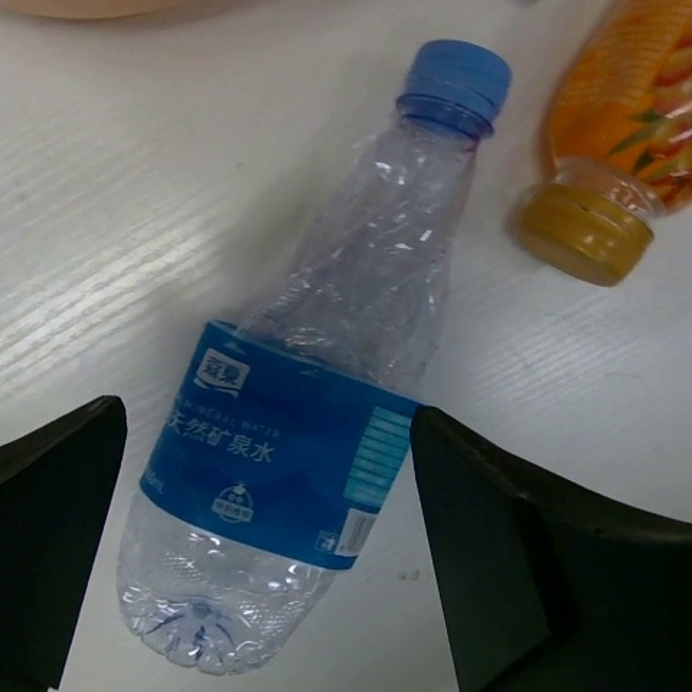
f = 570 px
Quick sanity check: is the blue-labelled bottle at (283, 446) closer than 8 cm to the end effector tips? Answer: yes
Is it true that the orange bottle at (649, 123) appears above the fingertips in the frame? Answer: yes
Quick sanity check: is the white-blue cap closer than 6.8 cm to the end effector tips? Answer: no
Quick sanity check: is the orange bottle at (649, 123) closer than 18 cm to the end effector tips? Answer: yes
